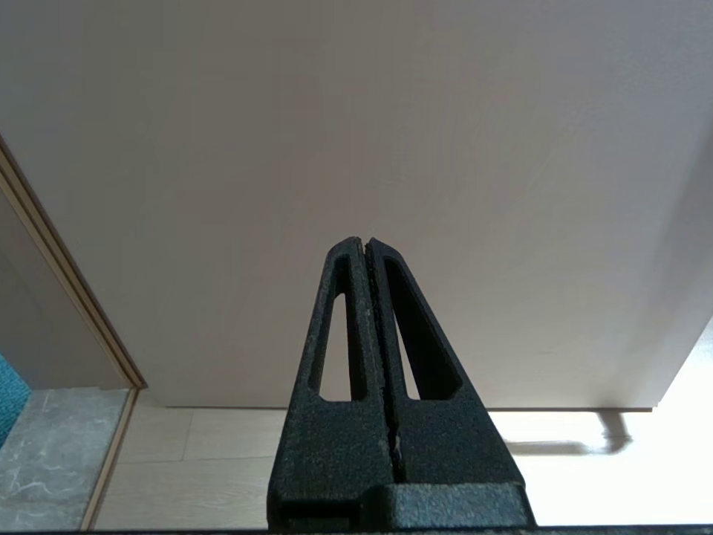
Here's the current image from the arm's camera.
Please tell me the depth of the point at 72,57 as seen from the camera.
roughly 50.9 centimeters
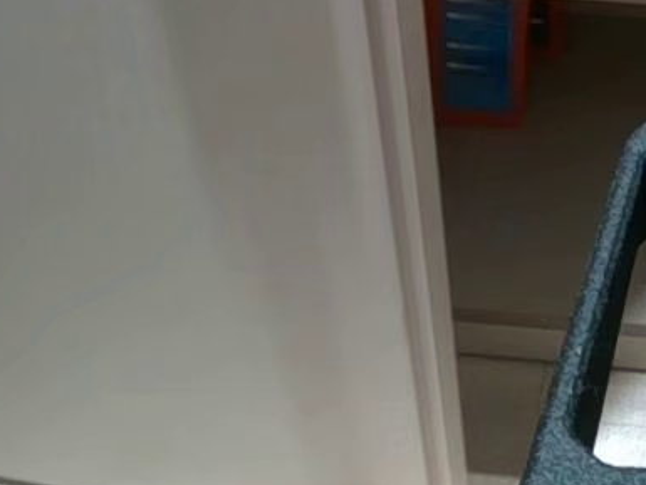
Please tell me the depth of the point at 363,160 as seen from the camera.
roughly 61.9 centimeters
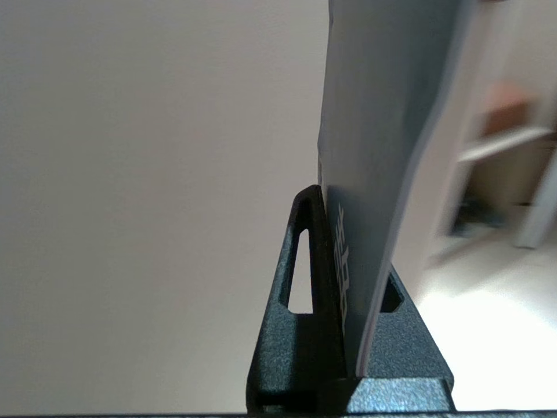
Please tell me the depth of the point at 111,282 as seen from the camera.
roughly 40.3 centimeters
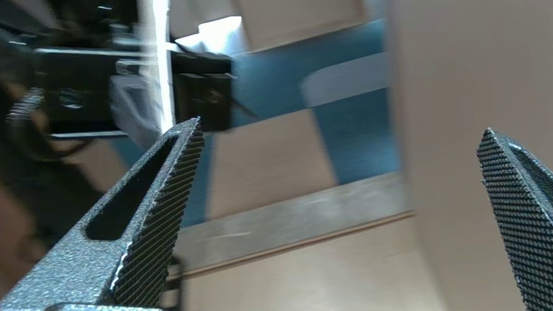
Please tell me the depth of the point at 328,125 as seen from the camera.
roughly 185.3 centimeters
